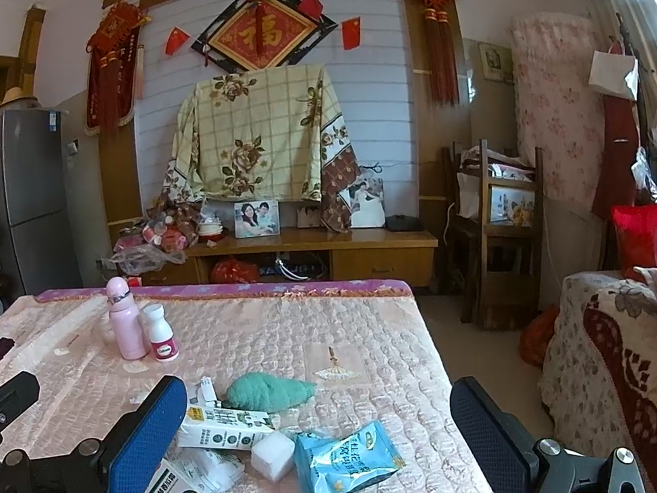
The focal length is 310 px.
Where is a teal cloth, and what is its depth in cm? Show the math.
Pixel: (268, 390)
Endpoints: (227, 387), (310, 398)
Span in the image = √((310 - 227)² + (398 - 387)²) = 84 px
Real span ≈ 11.6 cm
Depth = focal length × real span / span in the image = 310 × 11.6 / 84 = 42.8 cm
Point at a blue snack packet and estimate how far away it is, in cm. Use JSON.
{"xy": [344, 459], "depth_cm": 30.1}
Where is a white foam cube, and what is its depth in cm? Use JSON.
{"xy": [273, 456], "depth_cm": 29.1}
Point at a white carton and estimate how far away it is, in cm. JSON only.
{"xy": [225, 428], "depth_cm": 31.7}
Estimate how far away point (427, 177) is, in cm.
165.7
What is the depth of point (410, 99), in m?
1.494
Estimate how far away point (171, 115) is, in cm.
157.9
